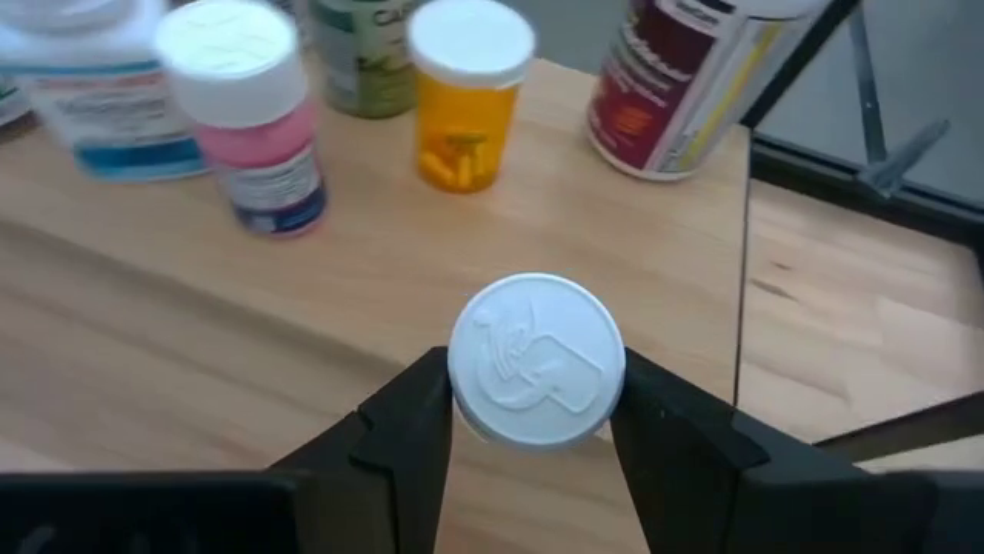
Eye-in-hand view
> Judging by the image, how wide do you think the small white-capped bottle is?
roughly 3.3 cm
